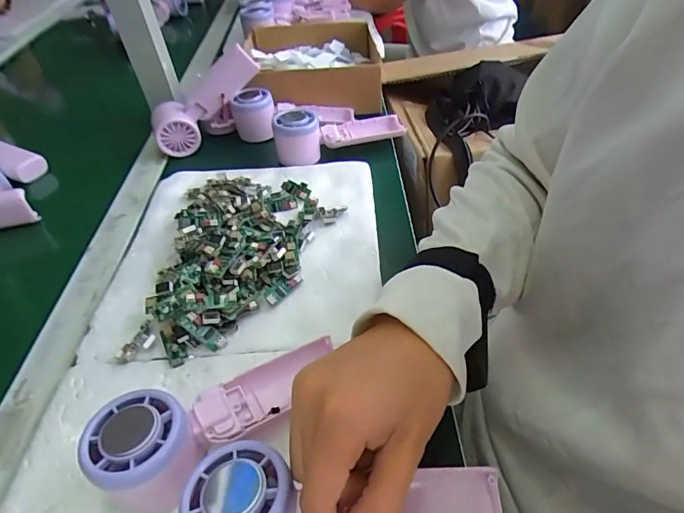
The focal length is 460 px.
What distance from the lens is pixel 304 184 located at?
1.691 ft

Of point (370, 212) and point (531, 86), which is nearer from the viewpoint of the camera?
point (531, 86)

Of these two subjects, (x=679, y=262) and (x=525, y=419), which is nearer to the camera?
(x=679, y=262)

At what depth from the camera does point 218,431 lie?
0.949 feet

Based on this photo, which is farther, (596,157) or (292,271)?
(292,271)

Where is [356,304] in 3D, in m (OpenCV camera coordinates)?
(0.013, 0.042, 0.398)

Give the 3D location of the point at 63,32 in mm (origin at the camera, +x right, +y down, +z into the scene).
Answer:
(-620, -501, 1071)

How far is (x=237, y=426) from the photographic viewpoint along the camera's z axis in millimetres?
293

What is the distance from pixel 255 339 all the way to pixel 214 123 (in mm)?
359

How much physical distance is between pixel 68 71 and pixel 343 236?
3.437 ft

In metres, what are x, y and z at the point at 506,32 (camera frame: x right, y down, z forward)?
(0.371, -0.504, 1.004)

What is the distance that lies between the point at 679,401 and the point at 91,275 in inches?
18.71

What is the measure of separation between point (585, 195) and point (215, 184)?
1.324 ft

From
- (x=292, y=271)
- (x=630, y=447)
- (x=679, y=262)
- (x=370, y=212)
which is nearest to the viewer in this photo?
(x=679, y=262)

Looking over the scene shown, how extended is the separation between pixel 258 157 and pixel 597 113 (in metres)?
0.494

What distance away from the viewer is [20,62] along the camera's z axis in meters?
1.114

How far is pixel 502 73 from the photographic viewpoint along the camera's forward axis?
0.648 metres

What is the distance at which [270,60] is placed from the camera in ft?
2.390

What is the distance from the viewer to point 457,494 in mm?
249

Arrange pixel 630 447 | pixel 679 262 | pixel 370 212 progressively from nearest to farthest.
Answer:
pixel 679 262
pixel 630 447
pixel 370 212

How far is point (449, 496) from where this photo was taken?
0.816ft

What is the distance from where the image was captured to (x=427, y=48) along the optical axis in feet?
3.346

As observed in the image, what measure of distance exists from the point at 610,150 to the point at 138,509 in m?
0.339
